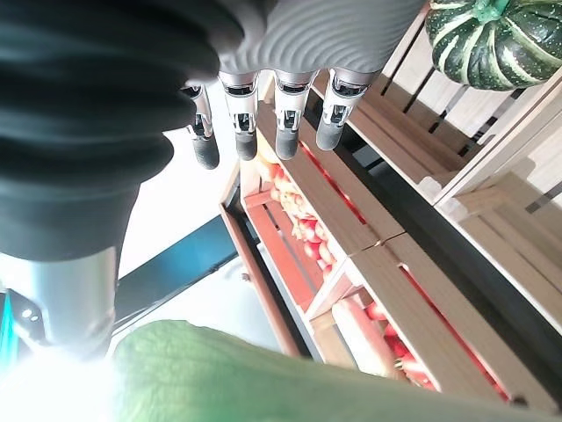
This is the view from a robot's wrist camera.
<question>what is distance of the spot at pixel (475, 97) to the camera
Answer in a sentence.</question>
<answer>The spot at pixel (475, 97) is at a depth of 51.0 centimeters.</answer>
<question>If I'm looking through this camera, how far away is the spot at pixel (387, 125)? Answer in a sentence.</question>
<answer>Seen from the camera, the spot at pixel (387, 125) lies at a depth of 63.2 centimeters.</answer>
<question>how much further is the spot at pixel (491, 186) than the spot at pixel (284, 147) from the cam
Answer in a sentence.</question>
<answer>Compared with the spot at pixel (284, 147), the spot at pixel (491, 186) is farther from the lens by 28.8 centimeters.</answer>
<question>what is distance of the spot at pixel (534, 161) to the camera
Answer in a sentence.</question>
<answer>From the lens, the spot at pixel (534, 161) is about 44.7 centimeters away.</answer>
<question>Compute the depth of the spot at pixel (524, 272) in camera coordinates. Answer in a sentence.</question>
<answer>Measured from the camera, the spot at pixel (524, 272) is 42.0 centimeters away.</answer>
